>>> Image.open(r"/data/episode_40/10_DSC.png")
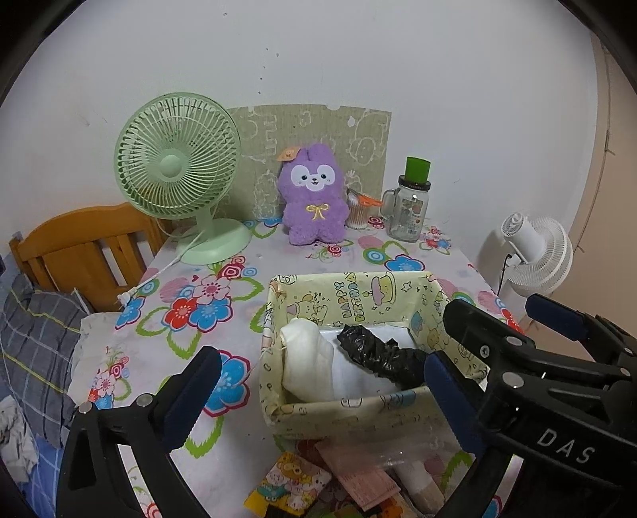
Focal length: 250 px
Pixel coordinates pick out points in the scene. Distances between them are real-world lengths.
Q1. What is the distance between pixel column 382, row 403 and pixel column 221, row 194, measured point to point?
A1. around 15.0 in

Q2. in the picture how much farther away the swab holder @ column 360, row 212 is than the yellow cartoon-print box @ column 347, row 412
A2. around 15.2 in

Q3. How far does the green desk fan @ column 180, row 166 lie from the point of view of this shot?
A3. around 11.2 in

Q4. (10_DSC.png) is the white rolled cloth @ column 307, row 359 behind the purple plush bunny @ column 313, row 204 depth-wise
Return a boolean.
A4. false

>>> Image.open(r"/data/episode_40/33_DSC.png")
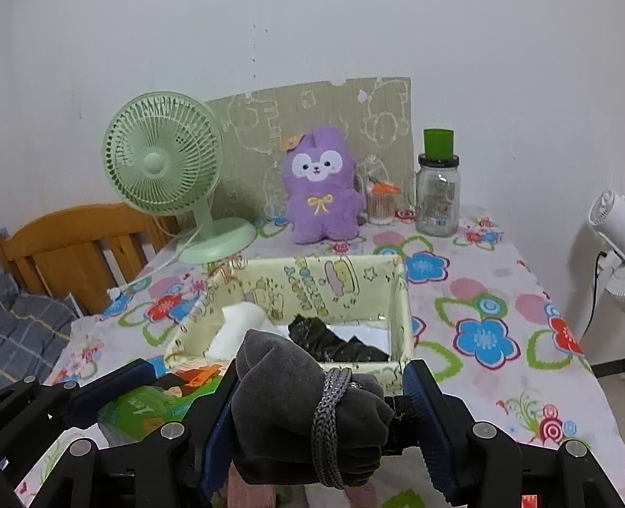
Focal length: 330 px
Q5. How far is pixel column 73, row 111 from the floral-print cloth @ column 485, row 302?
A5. around 39.4 in

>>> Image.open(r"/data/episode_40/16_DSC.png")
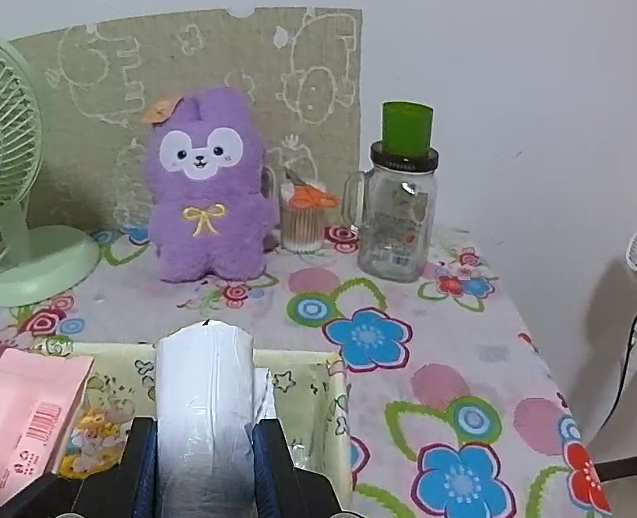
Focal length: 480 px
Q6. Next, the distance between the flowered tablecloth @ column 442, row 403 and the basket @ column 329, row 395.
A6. around 6.3 in

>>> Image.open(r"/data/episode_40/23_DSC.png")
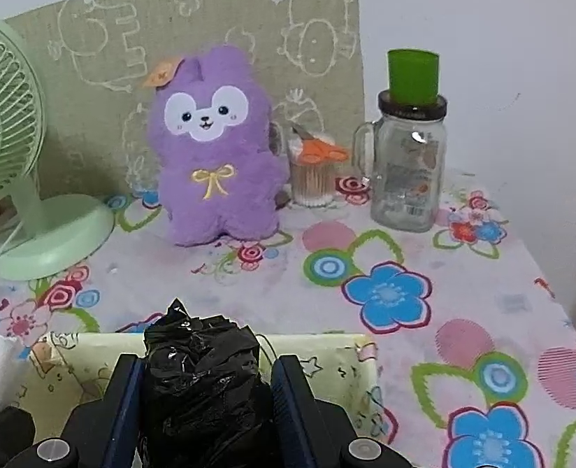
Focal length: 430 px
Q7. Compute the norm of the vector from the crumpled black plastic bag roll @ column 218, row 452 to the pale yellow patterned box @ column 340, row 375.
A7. around 5.7 in

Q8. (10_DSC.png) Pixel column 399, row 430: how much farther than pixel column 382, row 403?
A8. around 2.4 in

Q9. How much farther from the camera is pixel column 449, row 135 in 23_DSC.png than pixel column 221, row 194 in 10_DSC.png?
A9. 7.0 in

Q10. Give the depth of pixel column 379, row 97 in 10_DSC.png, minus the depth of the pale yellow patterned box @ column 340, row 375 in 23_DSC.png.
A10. 8.2 in

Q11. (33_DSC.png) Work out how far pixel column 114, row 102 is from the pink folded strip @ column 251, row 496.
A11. around 32.3 in

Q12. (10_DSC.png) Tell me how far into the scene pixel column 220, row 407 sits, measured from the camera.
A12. around 9.2 in

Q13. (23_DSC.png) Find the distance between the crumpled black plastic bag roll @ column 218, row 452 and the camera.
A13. around 3.7 in

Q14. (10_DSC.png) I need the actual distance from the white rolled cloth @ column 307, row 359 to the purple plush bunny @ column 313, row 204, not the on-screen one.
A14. around 13.0 in

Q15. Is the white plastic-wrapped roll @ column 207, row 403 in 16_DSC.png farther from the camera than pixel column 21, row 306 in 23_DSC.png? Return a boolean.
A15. false

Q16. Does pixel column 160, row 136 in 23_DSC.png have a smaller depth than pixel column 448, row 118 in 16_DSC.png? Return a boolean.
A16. true

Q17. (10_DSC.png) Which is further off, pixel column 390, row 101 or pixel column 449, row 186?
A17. pixel column 449, row 186

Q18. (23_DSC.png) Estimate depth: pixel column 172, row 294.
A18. around 15.7 in

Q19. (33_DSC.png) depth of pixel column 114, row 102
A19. around 24.5 in

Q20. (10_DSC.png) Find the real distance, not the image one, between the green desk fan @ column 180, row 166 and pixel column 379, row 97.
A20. around 17.6 in

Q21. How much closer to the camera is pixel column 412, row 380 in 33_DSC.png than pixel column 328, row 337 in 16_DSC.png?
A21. 13.4 in

